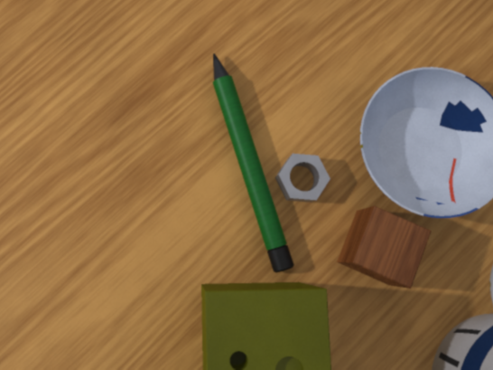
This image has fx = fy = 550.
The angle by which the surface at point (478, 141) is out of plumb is 45 degrees.
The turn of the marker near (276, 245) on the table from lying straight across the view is 72 degrees.
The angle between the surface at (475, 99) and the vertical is 34 degrees.
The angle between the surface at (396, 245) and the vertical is 90 degrees.
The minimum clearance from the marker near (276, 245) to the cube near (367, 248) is 0.026 metres.
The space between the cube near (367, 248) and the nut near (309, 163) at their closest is 0.025 metres.
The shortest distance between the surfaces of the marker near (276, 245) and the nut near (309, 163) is 0.006 metres.
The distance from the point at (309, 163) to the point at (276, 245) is 0.050 metres.
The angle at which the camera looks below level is 81 degrees.
